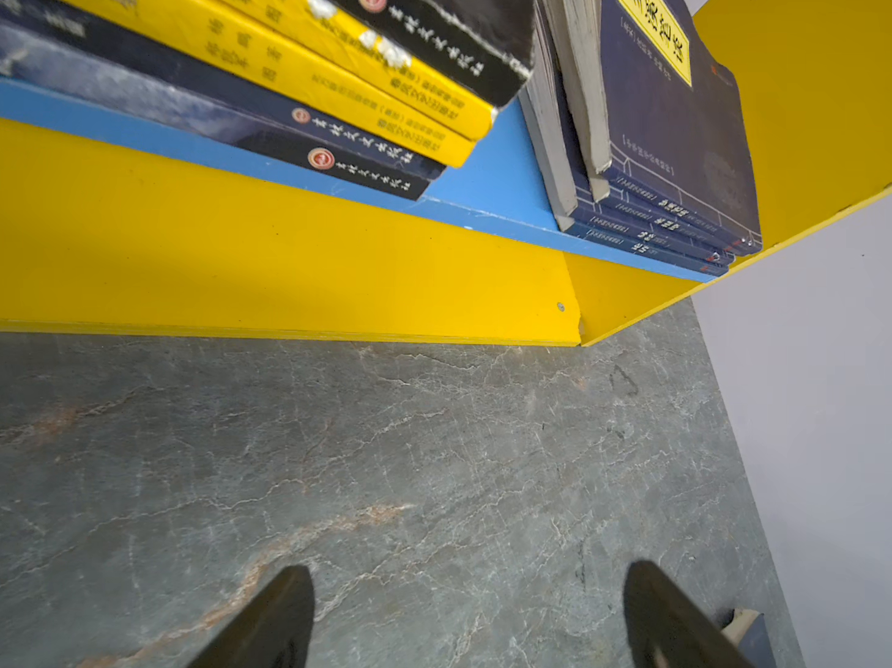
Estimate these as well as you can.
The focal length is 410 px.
(1) From the viewpoint of someone facing the lens, which side is the yellow label at pixel column 651, row 22 on when compared to the dark-covered book at pixel column 468, row 33, right or left?
Solution: left
(2) If you set aside whichever of the yellow label at pixel column 651, row 22 and the dark-covered book at pixel column 468, row 33 is farther from the camera, is the yellow label at pixel column 651, row 22 what remains?
Solution: no
(3) From the camera's view, which way should the gripper move to get away from the yellow label at pixel column 651, row 22: left or right?
Solution: left
